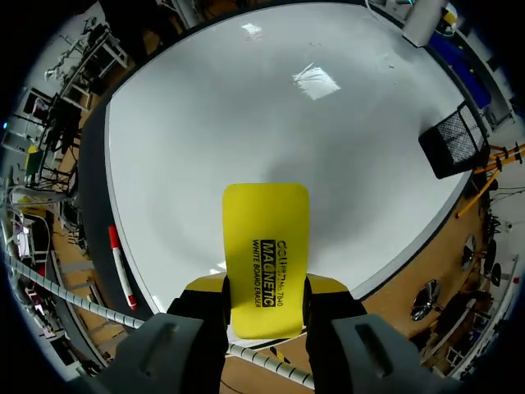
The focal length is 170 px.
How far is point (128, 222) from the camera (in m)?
0.20
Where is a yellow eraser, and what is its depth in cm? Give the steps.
Position in the image: (265, 215)
Endpoints: (225, 261), (307, 261)
Span in pixels = 307 − 225 = 82 px
Real span ≈ 4.8 cm
Distance from the camera = focal length × real span ÷ span in pixels = 170 × 4.8 ÷ 82 = 10.0 cm
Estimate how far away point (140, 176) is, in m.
0.20
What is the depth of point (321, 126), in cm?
18.7
